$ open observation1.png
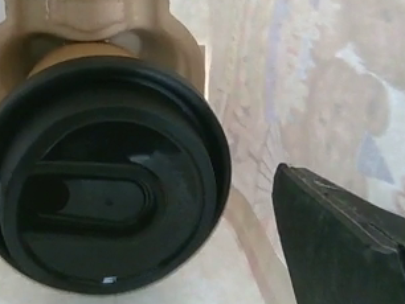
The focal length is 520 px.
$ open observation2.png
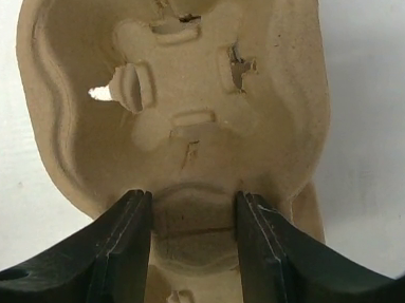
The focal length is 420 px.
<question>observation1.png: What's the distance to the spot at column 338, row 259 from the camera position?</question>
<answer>It's about 11.0 cm away.</answer>
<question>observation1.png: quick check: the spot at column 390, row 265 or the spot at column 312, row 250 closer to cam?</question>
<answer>The spot at column 390, row 265, by the look of it.</answer>
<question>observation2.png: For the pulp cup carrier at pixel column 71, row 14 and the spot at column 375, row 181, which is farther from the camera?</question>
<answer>My answer is the spot at column 375, row 181.</answer>
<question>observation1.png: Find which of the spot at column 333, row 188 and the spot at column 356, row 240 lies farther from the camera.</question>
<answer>the spot at column 333, row 188</answer>
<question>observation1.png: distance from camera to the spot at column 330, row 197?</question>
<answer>That's 11.9 cm.</answer>
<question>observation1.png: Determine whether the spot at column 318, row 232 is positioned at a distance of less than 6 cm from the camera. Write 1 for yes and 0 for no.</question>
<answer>0</answer>
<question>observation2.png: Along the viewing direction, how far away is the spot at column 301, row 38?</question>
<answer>Roughly 14.4 cm from the viewpoint.</answer>
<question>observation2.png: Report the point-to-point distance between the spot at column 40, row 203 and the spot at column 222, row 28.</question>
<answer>Around 22.0 cm, point to point.</answer>
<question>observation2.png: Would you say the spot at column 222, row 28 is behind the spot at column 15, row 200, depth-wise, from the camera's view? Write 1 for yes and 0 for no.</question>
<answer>0</answer>
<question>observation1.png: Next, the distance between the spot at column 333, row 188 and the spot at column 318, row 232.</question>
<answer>The distance is about 1.1 cm.</answer>
